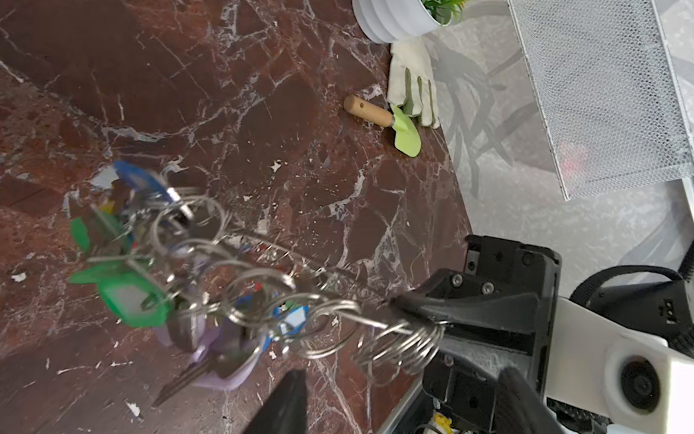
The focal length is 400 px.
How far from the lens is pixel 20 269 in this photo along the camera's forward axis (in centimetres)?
29.4

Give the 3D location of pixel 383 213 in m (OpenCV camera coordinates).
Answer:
(0.054, -0.006, 0.570)

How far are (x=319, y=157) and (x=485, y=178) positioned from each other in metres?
0.422

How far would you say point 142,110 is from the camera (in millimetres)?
356

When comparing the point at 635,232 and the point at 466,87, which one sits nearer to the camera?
the point at 635,232

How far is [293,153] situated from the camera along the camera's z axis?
18.34 inches

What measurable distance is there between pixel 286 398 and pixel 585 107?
0.662m

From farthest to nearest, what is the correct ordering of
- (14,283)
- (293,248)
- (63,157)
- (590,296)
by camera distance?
(293,248) > (63,157) > (14,283) > (590,296)

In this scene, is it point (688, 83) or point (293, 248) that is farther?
point (688, 83)

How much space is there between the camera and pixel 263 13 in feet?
1.515

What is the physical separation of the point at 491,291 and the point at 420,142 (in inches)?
18.36

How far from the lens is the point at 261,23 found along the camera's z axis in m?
0.457

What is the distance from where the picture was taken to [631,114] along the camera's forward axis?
0.548 meters

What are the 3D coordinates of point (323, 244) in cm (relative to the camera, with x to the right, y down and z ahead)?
(-2.4, 2.7, 48.2)

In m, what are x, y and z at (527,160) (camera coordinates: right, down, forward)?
(0.343, -0.099, 0.715)

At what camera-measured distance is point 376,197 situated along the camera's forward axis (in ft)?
1.850

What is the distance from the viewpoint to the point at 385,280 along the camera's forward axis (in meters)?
0.551

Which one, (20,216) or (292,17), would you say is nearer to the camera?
(20,216)

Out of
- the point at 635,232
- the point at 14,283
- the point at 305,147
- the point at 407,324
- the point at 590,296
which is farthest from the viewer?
the point at 635,232

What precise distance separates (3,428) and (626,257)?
2.575 ft

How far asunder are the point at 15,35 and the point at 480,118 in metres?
0.667

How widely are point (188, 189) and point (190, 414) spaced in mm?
168

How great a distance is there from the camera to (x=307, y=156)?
18.89 inches
